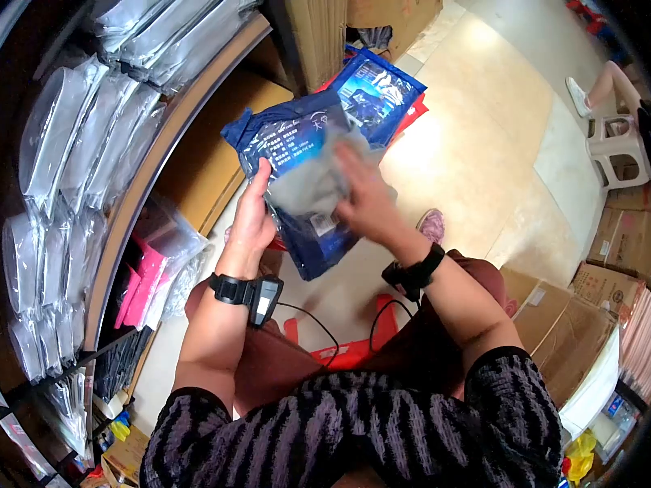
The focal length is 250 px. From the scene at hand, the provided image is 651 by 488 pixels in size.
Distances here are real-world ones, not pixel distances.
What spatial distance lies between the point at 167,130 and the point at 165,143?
23 millimetres

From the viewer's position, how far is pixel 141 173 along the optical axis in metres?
0.323

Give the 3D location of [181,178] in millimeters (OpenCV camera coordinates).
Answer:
(-465, -219, 700)

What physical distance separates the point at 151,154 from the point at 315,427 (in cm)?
44.9

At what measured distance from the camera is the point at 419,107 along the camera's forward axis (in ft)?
2.065

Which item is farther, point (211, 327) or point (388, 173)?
point (388, 173)

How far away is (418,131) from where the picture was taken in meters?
0.874

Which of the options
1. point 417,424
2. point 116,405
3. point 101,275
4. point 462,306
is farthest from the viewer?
point 116,405

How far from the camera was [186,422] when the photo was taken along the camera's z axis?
17.6 centimetres

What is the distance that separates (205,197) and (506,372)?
84.5cm

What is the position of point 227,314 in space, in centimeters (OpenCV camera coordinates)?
(-13.2, 9.5, 31.1)

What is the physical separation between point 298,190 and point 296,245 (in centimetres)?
9.1

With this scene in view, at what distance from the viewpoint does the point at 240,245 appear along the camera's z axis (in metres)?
0.319

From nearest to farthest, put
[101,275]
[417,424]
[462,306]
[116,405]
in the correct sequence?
[417,424] < [462,306] < [101,275] < [116,405]

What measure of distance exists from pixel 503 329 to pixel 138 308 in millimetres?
864

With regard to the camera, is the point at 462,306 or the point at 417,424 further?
the point at 462,306

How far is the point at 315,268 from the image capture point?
1.263 feet

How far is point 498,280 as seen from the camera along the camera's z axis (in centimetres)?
35.2

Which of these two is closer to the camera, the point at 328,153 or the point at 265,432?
the point at 265,432

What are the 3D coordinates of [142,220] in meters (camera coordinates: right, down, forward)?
(-0.597, -0.083, 0.660)

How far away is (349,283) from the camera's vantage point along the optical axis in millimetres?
861

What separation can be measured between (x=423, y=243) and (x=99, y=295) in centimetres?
63.4

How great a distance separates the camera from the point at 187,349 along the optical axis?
0.294m
